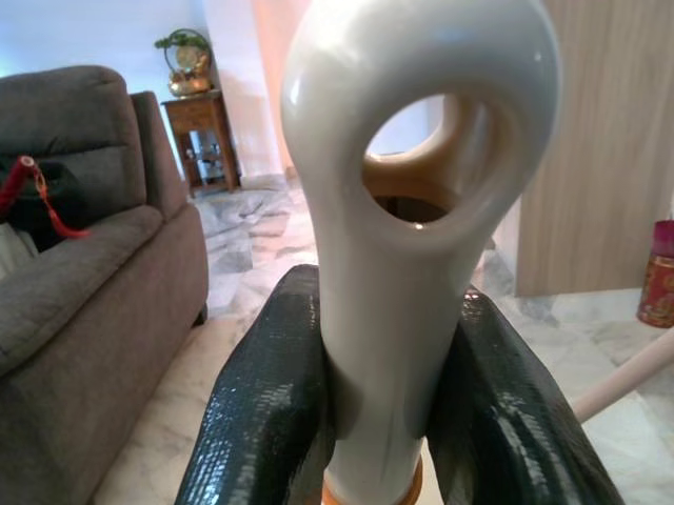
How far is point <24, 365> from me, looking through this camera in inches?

Approximately 29.8 inches.

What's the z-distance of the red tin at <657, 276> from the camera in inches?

Approximately 46.0 inches.

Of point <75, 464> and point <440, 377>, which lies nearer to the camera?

Point <440, 377>.

